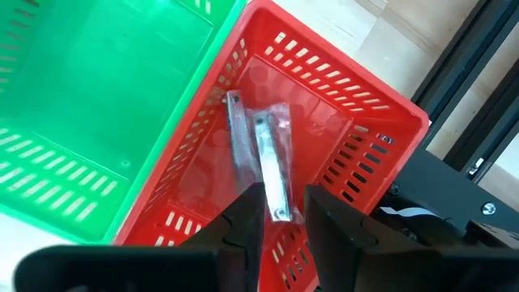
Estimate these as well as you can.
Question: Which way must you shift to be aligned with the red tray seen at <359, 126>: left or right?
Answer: right

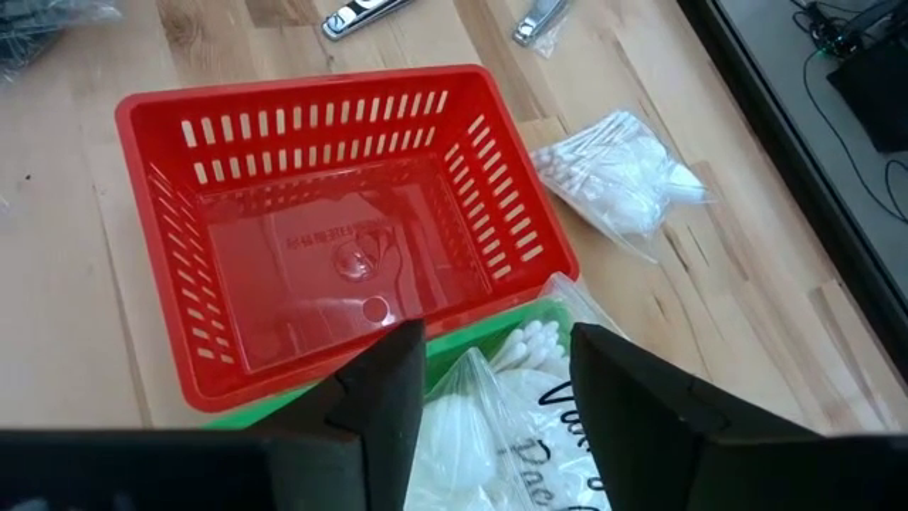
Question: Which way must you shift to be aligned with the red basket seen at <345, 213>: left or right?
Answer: left

